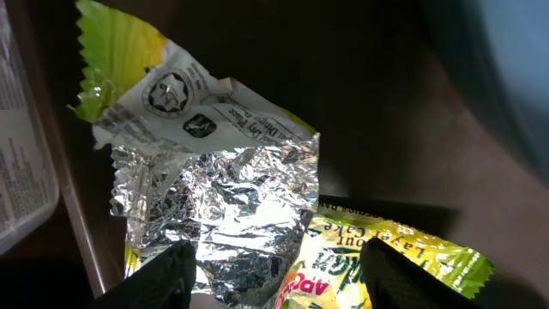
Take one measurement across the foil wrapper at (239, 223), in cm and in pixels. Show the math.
Physical size ~ 6.0 cm
Endpoints: (127, 230), (307, 220)
Size in pixels = sqrt((307 - 127)**2 + (230 - 220)**2) = 180 px
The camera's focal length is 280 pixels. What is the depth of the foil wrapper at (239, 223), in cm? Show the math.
Depth = focal length * physical size / size in pixels = 280 * 6.0 / 180 = 9.3 cm
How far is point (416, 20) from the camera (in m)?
0.088
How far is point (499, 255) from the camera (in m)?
0.116
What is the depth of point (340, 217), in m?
0.102
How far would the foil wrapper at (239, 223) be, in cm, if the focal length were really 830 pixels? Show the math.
Depth = focal length * physical size / size in pixels = 830 * 6.0 / 180 = 27.7 cm
